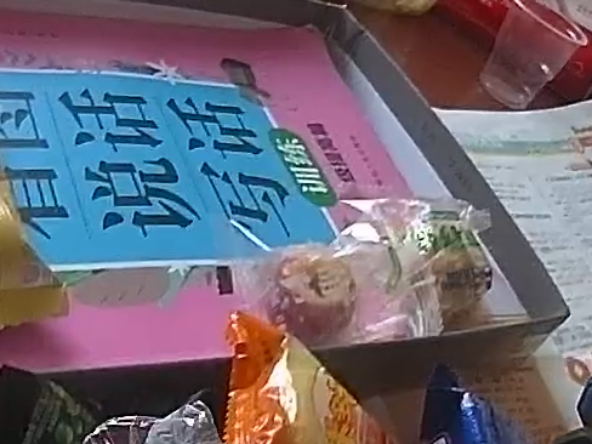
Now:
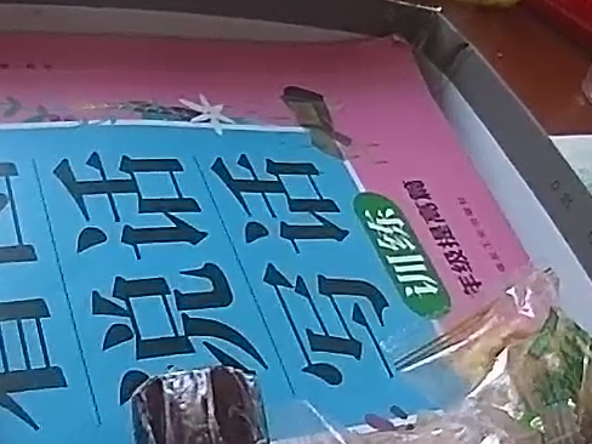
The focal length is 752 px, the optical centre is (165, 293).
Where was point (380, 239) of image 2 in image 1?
[285, 156]
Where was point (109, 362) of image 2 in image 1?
[96, 206]
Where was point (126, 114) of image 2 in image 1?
[108, 68]
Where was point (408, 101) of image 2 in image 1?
[316, 71]
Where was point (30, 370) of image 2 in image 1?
[45, 206]
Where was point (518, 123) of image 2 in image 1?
[399, 85]
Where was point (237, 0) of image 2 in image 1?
out of view
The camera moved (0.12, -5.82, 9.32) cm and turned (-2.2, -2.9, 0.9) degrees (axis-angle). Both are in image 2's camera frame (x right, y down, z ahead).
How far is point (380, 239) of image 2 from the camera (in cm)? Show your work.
In image 1: (285, 156)
Lens distortion: too large to triangulate
Depth by eye ~ 23.4 cm
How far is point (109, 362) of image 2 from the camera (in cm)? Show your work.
In image 1: (96, 206)
Lens distortion: small
With the camera's turn undone = (96, 206) rotated by (2.2, 2.9, -0.9) degrees = (132, 178)
Shift in y = 178 - 362 = -184 px
Pixels from centre = 178 - 293 = -115 px
Depth = (focal length * move down - pixels from centre * move ahead) / shift = (752 * (-5.82) - (-115) * 9.32) / (-184) = (-4376.64 - (-1071.8)) / (-184) = -3304.84 / (-184) = 18.0 cm
